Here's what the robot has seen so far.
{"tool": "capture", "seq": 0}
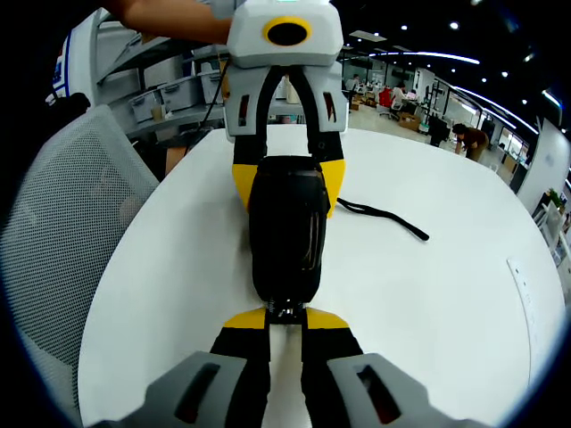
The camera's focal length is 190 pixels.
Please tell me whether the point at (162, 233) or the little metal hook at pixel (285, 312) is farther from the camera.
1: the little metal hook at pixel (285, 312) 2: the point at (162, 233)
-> 2
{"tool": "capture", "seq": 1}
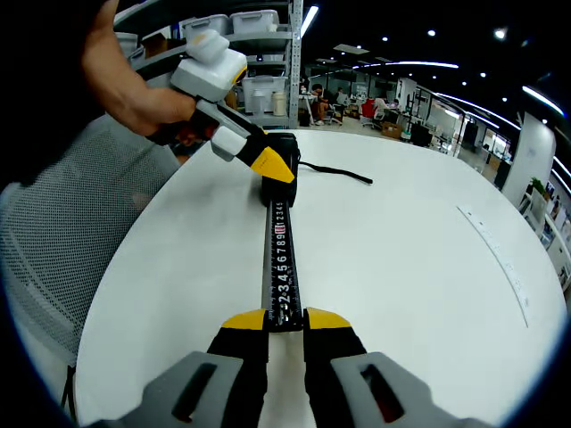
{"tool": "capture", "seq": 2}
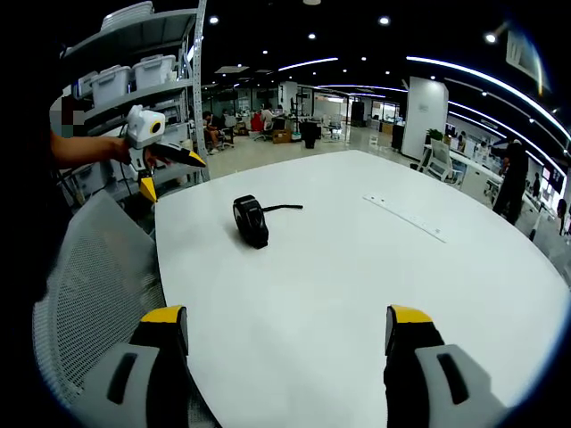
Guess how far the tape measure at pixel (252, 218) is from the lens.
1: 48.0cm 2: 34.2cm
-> 2
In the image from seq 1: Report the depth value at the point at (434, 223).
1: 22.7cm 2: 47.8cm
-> 1
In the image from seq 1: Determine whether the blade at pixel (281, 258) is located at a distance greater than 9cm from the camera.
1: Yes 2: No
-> 1
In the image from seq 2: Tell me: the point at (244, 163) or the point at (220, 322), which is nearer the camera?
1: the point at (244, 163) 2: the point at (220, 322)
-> 2
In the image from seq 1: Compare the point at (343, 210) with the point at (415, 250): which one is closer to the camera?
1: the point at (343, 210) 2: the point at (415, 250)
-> 2
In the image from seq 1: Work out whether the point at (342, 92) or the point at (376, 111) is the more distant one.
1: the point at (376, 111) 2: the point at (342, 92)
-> 2
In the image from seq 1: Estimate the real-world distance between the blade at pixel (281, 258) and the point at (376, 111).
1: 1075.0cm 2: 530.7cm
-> 2
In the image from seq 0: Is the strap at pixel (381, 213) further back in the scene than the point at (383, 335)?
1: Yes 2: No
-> 1
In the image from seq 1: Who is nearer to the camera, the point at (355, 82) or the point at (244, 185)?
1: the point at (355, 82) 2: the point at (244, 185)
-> 2
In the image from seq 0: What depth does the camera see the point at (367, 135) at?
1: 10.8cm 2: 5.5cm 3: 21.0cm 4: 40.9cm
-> 4
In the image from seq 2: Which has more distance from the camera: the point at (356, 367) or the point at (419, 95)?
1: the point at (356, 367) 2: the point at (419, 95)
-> 2
